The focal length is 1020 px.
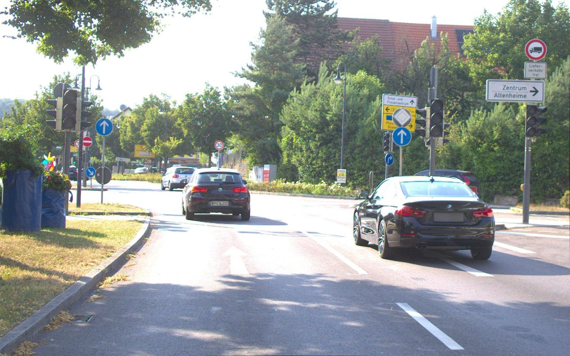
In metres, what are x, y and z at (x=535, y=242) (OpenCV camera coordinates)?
(5.27, 1.42, 21.29)

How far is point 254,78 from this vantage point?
70.1 metres

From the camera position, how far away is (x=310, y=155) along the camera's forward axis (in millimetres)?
60121

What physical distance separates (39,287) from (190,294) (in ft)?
5.70

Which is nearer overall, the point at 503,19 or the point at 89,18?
the point at 89,18

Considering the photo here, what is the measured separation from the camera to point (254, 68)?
70.1 meters

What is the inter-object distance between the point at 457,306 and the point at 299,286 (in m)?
2.33

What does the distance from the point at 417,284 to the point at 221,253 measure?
5077 mm

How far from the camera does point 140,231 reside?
2099 cm

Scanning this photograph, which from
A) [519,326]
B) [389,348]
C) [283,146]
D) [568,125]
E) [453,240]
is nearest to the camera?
[389,348]

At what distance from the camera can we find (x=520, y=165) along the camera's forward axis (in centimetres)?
4782

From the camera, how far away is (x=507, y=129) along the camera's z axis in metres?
48.3

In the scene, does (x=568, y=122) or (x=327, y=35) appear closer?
(x=568, y=122)

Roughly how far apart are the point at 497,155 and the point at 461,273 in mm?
34881

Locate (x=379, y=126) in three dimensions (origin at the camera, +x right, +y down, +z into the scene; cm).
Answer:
(507, -252, 5353)

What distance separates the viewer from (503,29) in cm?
6752

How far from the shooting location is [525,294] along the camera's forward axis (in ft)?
41.1

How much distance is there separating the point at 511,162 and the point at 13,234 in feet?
109

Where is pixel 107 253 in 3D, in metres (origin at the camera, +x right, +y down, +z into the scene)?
(-2.71, 1.22, 15.76)

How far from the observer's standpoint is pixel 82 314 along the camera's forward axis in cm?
1026

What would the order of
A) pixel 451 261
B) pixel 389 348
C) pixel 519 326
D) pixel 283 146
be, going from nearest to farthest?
1. pixel 389 348
2. pixel 519 326
3. pixel 451 261
4. pixel 283 146

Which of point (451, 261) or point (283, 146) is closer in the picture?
point (451, 261)

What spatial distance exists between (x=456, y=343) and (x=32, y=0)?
40.2 ft
